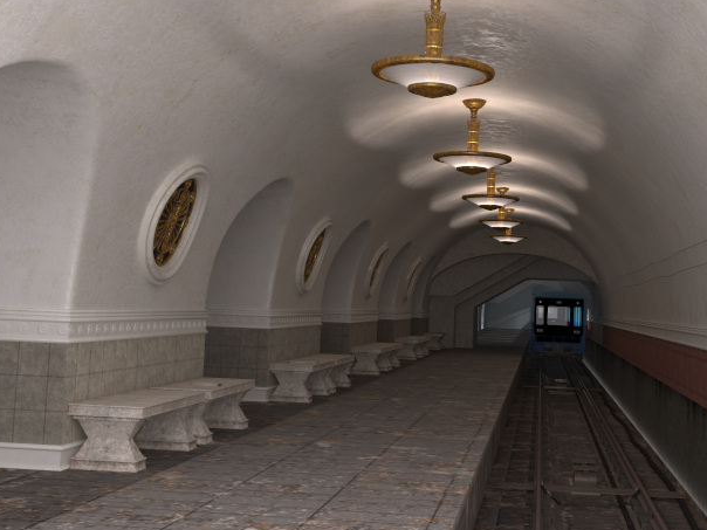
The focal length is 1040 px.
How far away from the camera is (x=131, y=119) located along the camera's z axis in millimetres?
8190

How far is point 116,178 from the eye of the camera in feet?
27.9

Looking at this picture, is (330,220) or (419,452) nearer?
(419,452)

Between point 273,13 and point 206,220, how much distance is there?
3144mm

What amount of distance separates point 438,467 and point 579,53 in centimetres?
398

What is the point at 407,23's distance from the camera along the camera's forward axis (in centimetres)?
956

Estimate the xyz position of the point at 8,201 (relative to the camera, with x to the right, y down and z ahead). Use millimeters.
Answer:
(-2672, -498, 8300)

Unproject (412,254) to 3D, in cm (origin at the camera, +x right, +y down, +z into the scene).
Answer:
(149, -27, 2610)

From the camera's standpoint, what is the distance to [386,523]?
6.59 meters

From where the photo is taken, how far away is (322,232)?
52.1 ft

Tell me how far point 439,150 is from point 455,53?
6.00 m

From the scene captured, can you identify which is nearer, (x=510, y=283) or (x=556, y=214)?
(x=556, y=214)

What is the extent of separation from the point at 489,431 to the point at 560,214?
1443cm

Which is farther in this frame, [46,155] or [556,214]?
[556,214]

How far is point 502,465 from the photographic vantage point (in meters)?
15.9

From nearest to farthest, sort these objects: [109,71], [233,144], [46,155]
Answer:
[109,71] < [46,155] < [233,144]

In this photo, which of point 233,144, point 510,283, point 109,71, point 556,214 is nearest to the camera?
point 109,71

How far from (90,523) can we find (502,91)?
7821 mm

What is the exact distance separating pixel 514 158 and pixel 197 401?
997 cm

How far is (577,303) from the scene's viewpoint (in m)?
40.2

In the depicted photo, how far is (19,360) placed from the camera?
835cm

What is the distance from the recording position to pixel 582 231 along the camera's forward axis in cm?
2527

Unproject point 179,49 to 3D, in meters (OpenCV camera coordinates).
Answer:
(-1.32, -1.64, 7.95)
